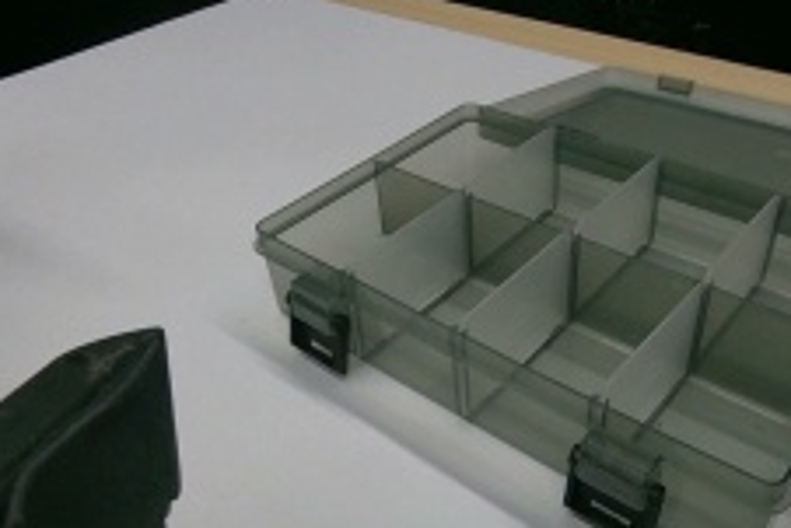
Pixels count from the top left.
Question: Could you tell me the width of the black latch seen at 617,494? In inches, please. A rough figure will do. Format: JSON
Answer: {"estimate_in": 1}

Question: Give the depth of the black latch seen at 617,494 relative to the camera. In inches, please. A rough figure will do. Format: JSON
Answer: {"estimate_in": 8}

